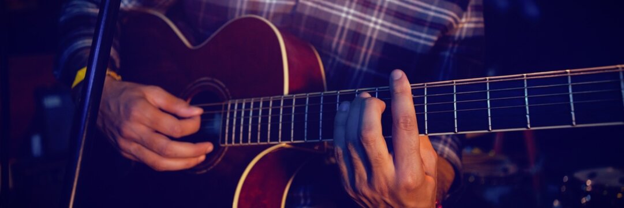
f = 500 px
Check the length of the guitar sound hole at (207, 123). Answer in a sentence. The span of the guitar sound hole at (207, 123) along its longest direction is 10cm.
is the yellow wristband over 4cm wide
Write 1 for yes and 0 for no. 0
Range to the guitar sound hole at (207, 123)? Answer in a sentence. In camera coordinates, the guitar sound hole at (207, 123) has a depth of 59cm.
